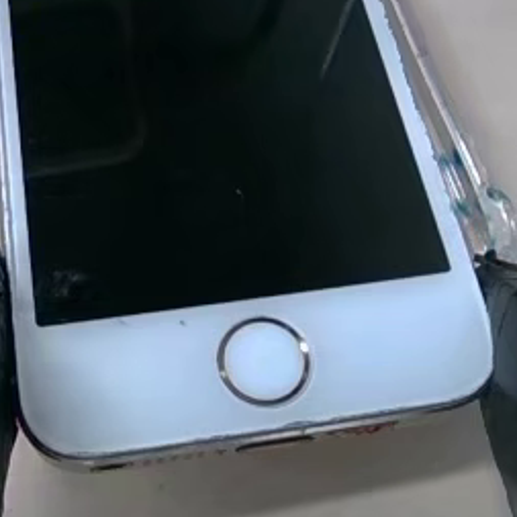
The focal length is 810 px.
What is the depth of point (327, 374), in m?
0.093
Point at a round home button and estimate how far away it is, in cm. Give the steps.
Position in the image: (264, 354)
Opposite edges: (217, 360), (309, 360)
Apparent span = 309 - 217 = 92 px
True span ≈ 1.1 cm
Distance from the camera = focal length × true span / apparent span = 810 × 1.1 / 92 = 9.7 cm
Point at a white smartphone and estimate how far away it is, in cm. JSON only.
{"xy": [242, 272], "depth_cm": 9.8}
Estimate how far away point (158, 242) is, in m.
0.100
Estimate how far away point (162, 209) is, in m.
0.102
